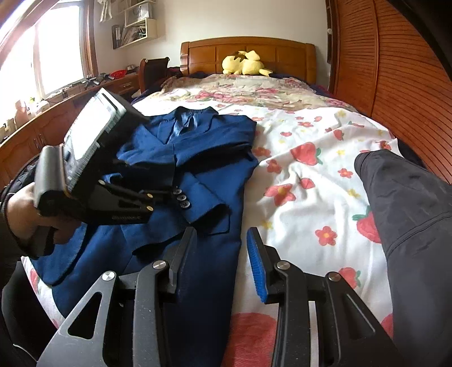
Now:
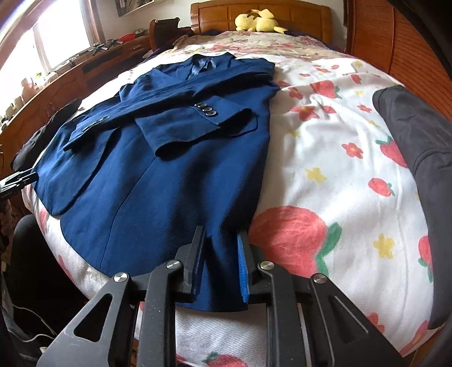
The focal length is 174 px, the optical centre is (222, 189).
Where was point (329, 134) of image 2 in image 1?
[303, 220]
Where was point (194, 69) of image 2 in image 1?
[176, 126]
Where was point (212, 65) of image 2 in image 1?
[194, 123]
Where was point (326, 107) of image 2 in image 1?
[304, 180]
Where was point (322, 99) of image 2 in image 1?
[301, 169]
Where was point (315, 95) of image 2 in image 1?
[295, 164]
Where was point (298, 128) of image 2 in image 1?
[272, 216]
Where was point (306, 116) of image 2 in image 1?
[282, 199]
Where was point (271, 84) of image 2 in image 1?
[250, 157]
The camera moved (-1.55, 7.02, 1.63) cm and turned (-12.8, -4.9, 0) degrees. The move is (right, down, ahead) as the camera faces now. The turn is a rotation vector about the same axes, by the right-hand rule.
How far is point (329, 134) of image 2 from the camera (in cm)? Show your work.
Same point in image 1: (303, 220)
Lens distortion: too large to triangulate
Depth ≈ 19.7 cm
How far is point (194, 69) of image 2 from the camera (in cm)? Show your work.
Same point in image 1: (176, 126)
Lens distortion: too large to triangulate
Depth ≈ 43.5 cm
